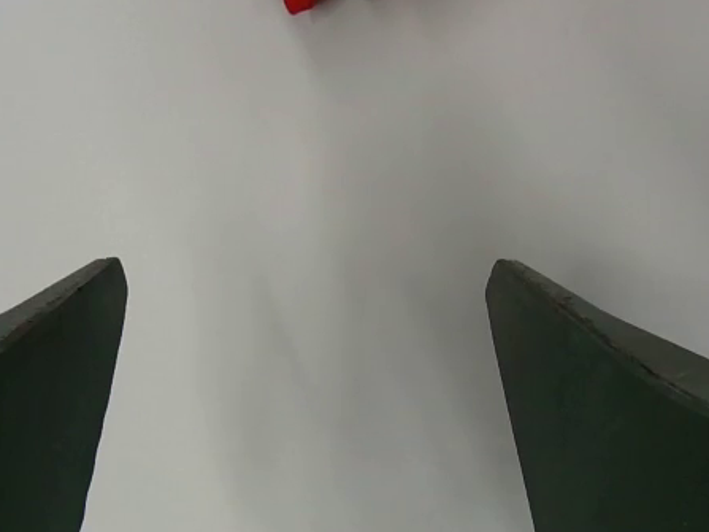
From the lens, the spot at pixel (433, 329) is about 22.0 cm away.
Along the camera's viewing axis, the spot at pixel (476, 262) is 21.4 cm out.
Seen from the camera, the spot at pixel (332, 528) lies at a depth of 22.6 cm.
